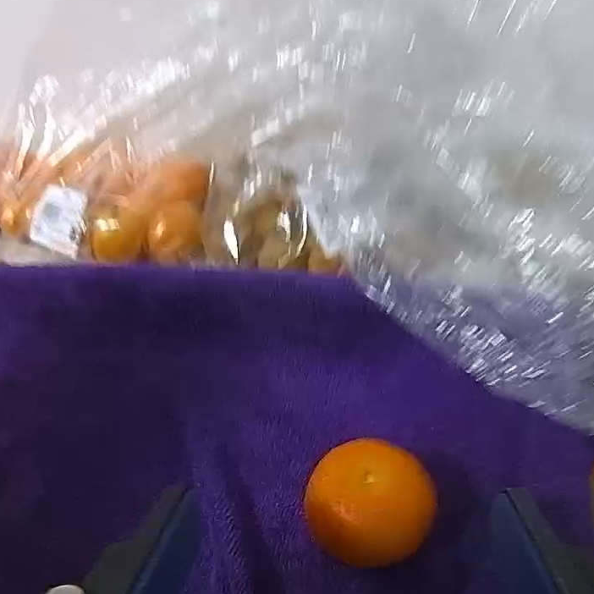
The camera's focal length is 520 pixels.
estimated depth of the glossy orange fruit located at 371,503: 15 cm
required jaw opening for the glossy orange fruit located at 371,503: 4 cm
